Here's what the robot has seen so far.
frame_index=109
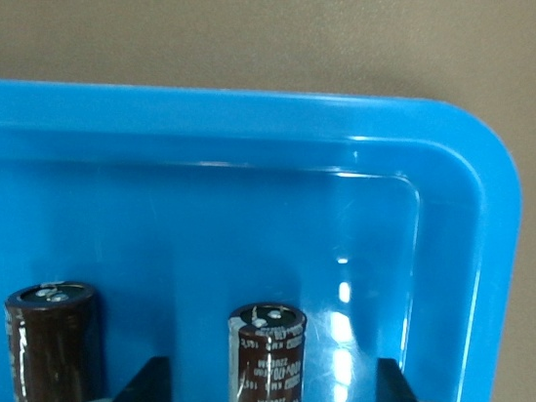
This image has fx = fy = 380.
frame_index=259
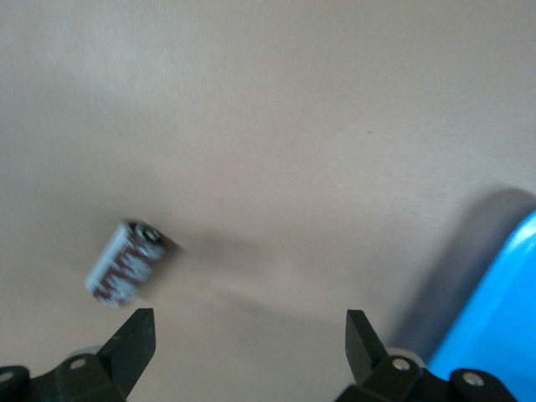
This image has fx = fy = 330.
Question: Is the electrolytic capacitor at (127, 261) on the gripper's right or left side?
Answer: left

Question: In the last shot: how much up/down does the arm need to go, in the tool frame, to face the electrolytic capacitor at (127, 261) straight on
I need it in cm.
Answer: 2.6 up

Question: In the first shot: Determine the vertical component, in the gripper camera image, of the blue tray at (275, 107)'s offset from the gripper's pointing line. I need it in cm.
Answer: 10.6 up

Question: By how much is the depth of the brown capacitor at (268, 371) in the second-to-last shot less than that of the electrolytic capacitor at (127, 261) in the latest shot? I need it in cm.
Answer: 5.7

